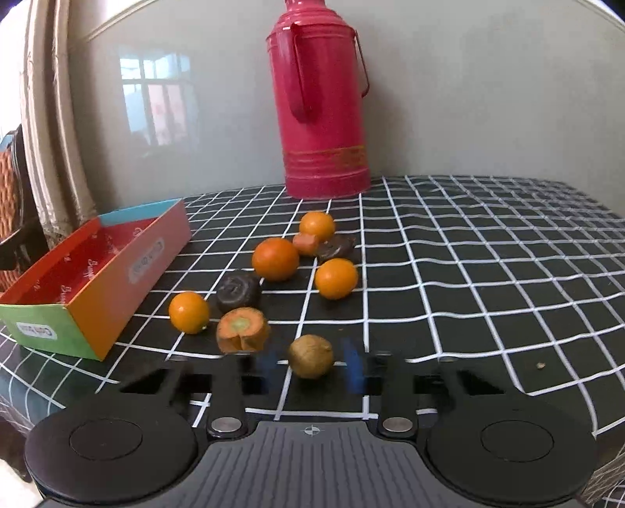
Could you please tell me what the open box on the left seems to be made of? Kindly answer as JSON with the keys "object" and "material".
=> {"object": "open box", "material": "cardboard"}
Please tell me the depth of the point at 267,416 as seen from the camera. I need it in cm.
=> approximately 14.1 cm
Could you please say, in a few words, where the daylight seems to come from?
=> From the left side.
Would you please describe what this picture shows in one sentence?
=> A black gripper faces a table with a black-and-white checked cloth, on which there are several orange, brown and dark roundish items, a colourful open box and a tall pinkish-red flask.
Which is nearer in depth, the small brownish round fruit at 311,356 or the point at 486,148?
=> the small brownish round fruit at 311,356
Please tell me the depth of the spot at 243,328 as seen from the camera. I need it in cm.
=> approximately 17.5 cm
